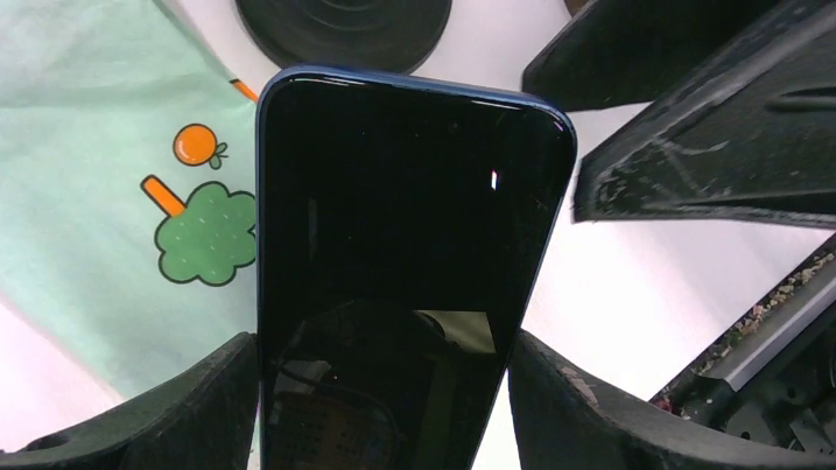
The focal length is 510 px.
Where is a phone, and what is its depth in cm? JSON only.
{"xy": [408, 303], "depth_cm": 13.1}
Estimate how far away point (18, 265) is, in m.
0.215
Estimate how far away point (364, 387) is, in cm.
14.6
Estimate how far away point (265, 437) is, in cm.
15.5
